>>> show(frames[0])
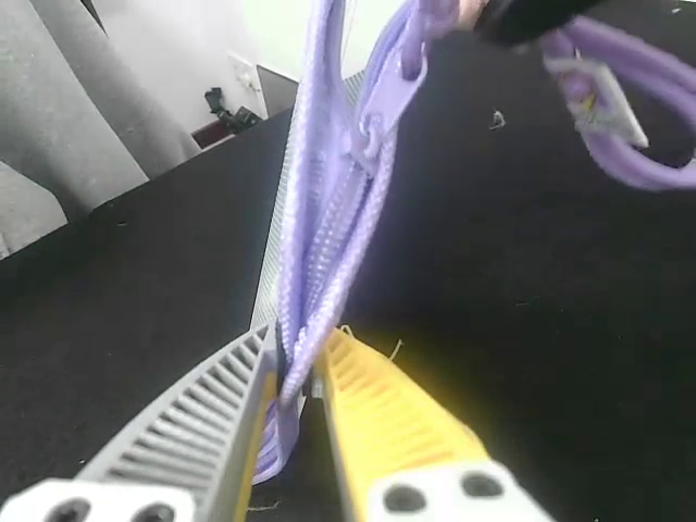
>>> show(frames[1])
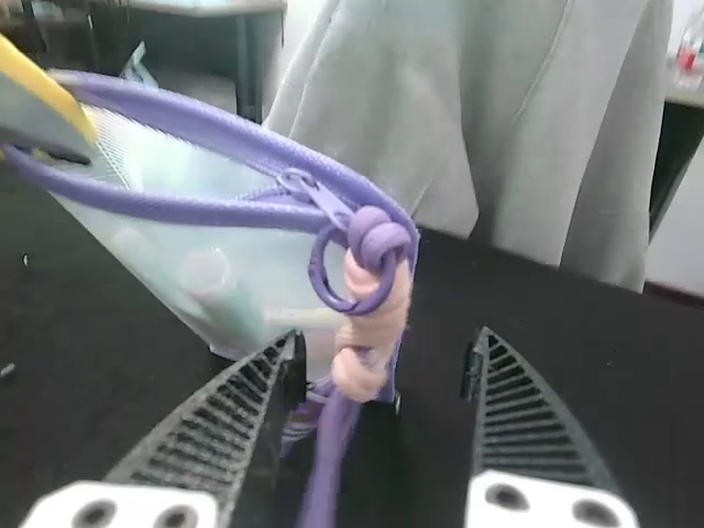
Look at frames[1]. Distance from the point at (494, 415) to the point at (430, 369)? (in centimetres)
23.1
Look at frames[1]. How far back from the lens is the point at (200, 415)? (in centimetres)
9.9
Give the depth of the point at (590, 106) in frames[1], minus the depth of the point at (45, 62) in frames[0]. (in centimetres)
13.7
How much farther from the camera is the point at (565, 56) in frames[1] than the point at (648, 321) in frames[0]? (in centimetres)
25.3
